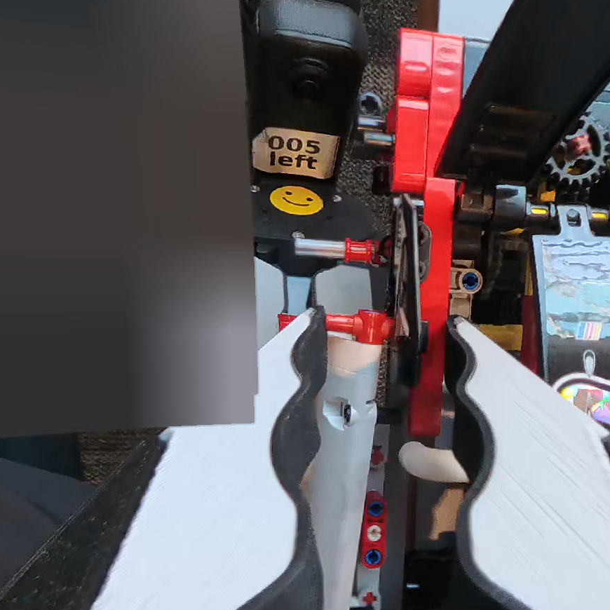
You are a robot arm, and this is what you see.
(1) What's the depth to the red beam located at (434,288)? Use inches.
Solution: about 5.6 inches
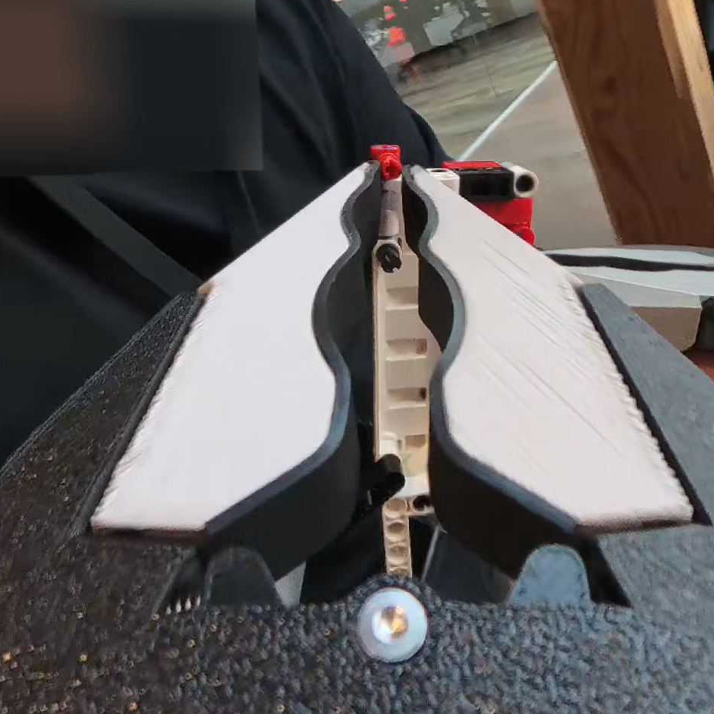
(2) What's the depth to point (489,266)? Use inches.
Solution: about 3.9 inches
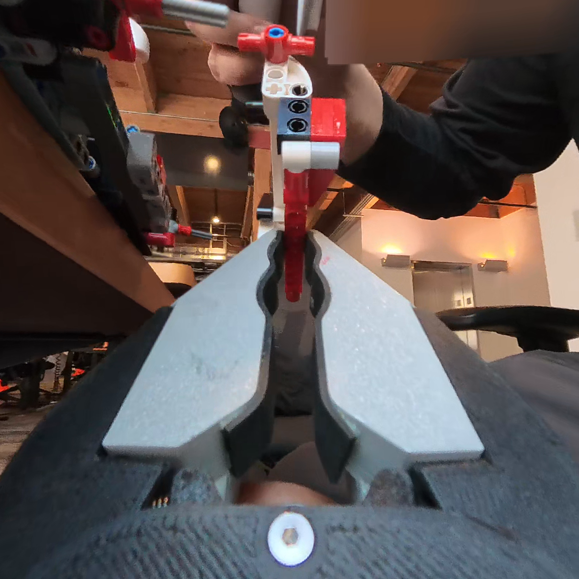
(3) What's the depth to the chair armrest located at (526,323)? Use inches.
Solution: about 16.4 inches
